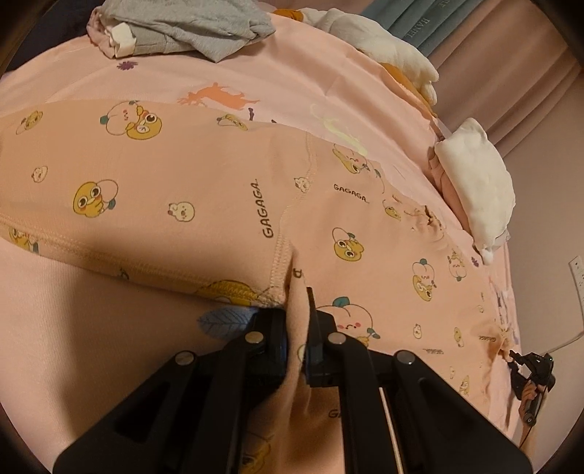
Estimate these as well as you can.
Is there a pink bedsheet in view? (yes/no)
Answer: Yes
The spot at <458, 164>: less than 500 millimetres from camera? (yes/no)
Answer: Yes
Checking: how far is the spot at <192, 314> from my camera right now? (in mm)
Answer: 77 millimetres
